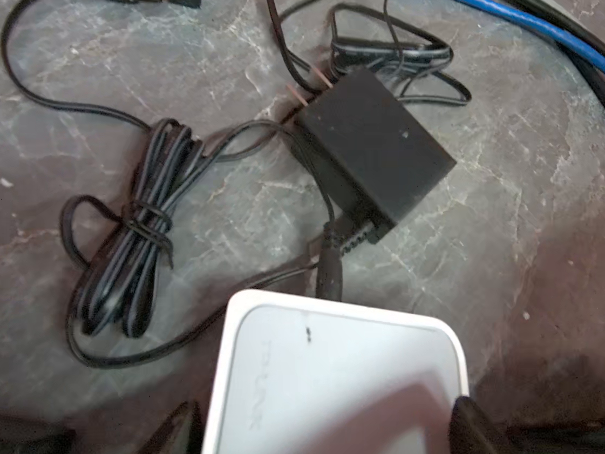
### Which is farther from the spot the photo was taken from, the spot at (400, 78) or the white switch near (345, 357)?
The spot at (400, 78).

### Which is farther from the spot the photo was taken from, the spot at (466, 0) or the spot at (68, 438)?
The spot at (466, 0).

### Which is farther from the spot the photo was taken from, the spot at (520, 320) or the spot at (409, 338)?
The spot at (520, 320).

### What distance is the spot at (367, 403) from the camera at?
3.7 in.

